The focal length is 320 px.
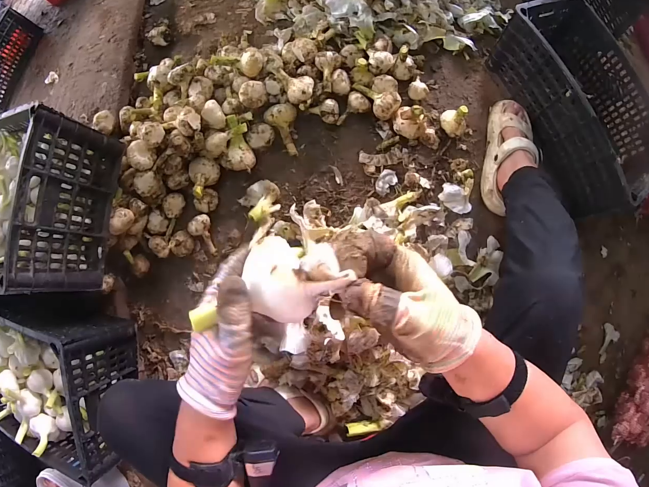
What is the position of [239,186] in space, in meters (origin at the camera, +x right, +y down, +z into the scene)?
(-0.181, -0.122, 0.661)

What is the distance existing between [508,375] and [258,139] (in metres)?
0.58

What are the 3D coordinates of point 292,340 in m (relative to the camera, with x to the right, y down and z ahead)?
(-0.051, 0.159, 0.510)

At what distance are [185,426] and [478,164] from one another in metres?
0.68

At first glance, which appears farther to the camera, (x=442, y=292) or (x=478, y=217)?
(x=478, y=217)

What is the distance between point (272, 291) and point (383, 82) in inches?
20.82

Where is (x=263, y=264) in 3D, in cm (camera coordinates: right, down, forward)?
(-4.5, 1.5, 23.4)

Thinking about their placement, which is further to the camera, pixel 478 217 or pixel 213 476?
pixel 478 217

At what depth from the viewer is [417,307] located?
0.21 m

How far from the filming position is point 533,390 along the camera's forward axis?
0.794 feet

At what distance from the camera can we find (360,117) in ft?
2.10

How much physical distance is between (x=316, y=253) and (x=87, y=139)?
470 mm

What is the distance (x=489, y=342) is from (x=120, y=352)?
0.62 m

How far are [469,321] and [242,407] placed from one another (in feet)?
1.12

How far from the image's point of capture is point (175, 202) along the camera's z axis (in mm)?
614

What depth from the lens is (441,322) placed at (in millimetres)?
216

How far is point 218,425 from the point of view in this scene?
0.24 metres

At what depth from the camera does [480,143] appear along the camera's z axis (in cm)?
62.1

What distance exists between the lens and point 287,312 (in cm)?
23.1

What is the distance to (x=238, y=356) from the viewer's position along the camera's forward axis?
22.7 cm
